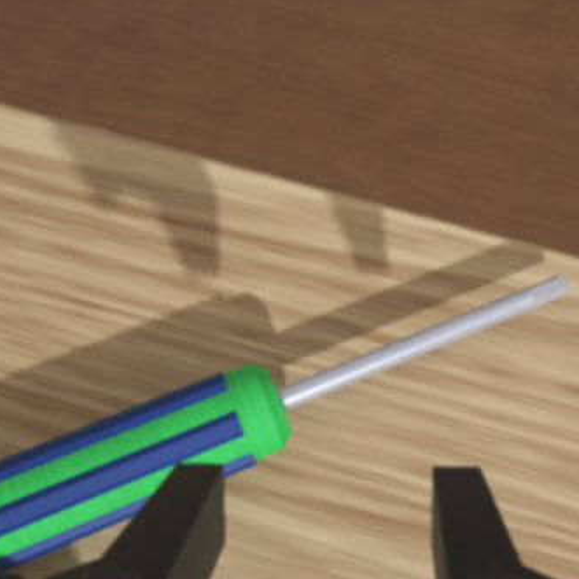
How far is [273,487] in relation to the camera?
19.7 centimetres

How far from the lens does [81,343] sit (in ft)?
0.70

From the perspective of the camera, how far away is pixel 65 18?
124.8cm

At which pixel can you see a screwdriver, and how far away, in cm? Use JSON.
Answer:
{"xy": [146, 446], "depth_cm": 18.0}

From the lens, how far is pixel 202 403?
184mm

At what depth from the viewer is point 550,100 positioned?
113.8 centimetres

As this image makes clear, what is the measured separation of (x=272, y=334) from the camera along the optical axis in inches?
8.33
